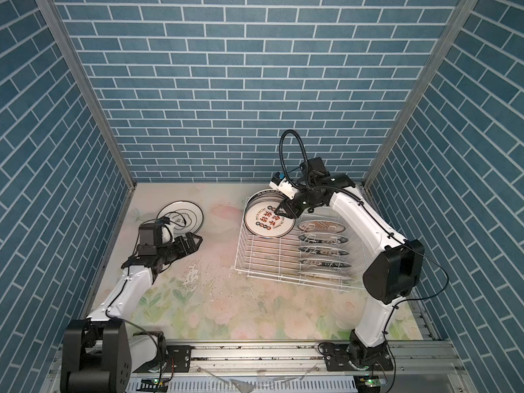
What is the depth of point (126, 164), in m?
1.172
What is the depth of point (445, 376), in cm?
73.6
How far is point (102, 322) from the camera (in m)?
0.433
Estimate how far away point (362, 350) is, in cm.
65.9
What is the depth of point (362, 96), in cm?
93.2
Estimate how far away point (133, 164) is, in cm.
117.8
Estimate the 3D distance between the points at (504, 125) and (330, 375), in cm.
82.1
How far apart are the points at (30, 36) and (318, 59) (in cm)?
84.4
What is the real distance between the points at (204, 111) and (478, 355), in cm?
116.9
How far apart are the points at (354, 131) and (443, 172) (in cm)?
36.6
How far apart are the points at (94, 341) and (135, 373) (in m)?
0.370
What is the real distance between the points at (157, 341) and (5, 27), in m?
0.861
